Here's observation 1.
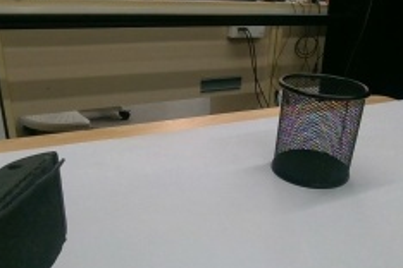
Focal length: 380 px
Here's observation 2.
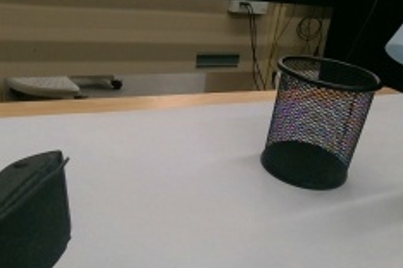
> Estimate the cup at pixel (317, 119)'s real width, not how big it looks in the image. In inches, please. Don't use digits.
three inches
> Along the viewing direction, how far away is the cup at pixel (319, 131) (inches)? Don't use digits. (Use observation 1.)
fourteen inches
